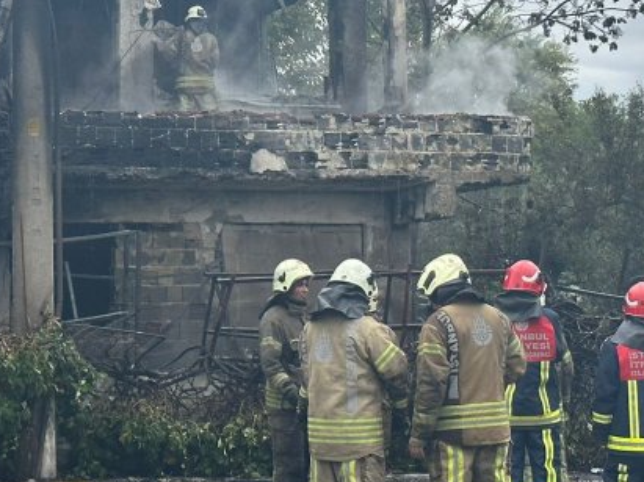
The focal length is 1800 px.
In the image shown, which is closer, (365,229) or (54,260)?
(54,260)

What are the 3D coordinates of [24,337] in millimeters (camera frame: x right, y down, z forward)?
(-2619, 852, 15767)

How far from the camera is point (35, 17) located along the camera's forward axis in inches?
658

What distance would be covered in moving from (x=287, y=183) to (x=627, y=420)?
9.09 meters

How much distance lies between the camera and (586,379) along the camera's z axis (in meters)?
18.3

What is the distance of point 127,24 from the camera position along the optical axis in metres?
20.8

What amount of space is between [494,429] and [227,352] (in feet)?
33.0

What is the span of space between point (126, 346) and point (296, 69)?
2074 cm

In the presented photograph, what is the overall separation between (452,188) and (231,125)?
2.88 meters

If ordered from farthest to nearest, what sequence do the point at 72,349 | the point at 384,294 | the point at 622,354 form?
the point at 384,294 → the point at 72,349 → the point at 622,354

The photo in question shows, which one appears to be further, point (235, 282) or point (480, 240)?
point (480, 240)

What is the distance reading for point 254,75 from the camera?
2348 centimetres

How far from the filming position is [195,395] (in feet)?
55.8

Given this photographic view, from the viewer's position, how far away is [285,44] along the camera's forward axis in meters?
37.6

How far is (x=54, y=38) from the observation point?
16.5m

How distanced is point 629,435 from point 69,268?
9.61 metres

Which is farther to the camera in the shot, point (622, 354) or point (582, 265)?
point (582, 265)

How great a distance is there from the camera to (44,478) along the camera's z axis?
1589 cm

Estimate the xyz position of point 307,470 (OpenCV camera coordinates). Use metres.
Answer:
(-0.10, 1.51, 12.01)

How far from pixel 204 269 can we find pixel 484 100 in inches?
298

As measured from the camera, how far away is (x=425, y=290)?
33.0ft

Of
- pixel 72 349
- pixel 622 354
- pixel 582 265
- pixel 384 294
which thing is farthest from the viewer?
pixel 582 265

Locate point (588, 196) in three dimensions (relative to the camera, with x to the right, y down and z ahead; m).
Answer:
(3.60, -0.62, 24.66)
